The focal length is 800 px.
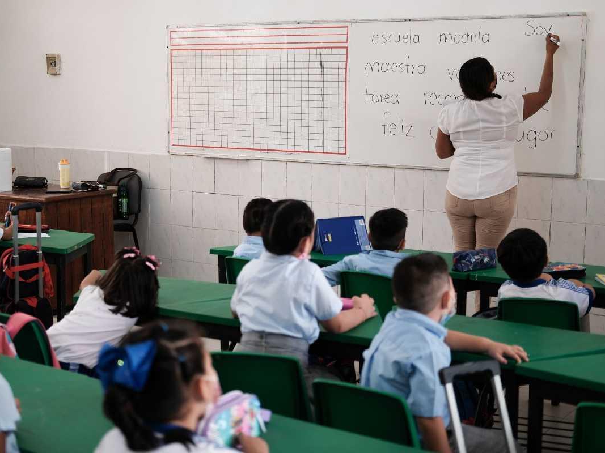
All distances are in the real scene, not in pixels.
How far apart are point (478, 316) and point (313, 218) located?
1.11 metres

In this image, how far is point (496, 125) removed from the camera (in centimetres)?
493

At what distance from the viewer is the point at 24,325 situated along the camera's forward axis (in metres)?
2.85

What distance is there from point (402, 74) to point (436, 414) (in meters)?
3.81

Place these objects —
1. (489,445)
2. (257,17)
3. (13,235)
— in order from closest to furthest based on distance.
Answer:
1. (489,445)
2. (13,235)
3. (257,17)

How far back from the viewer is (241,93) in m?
6.53

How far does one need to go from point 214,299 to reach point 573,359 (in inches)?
64.5

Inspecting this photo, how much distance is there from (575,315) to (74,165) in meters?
5.53

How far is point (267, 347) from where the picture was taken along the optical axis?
296 centimetres

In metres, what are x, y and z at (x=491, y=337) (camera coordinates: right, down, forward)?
(0.68, 0.40, 2.89)

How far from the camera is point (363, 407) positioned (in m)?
2.16

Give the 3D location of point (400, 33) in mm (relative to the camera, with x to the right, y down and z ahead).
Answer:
(699, -1379, 5689)

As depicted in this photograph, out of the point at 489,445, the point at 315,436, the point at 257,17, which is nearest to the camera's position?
the point at 315,436

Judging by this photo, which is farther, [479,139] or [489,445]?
[479,139]

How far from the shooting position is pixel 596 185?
5.15 meters

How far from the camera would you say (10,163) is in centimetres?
634

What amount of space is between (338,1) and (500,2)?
124 centimetres

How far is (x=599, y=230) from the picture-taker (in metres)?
5.19

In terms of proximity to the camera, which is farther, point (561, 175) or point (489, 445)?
point (561, 175)

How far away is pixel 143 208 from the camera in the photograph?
7258mm

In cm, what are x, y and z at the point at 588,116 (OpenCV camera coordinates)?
(183, -70, 511)

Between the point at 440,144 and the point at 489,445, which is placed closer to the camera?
the point at 489,445

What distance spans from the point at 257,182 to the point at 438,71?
1.81 m
